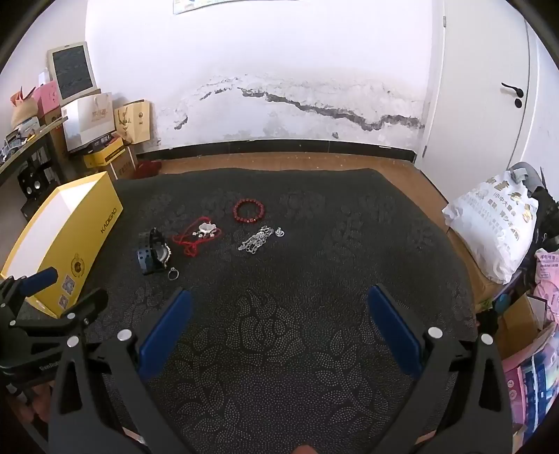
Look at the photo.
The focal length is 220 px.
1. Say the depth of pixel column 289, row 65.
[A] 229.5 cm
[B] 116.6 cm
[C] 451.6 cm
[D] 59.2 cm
B
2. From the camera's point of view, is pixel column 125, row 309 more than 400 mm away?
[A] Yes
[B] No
B
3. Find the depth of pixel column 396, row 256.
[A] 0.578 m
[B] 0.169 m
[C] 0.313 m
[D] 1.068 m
C
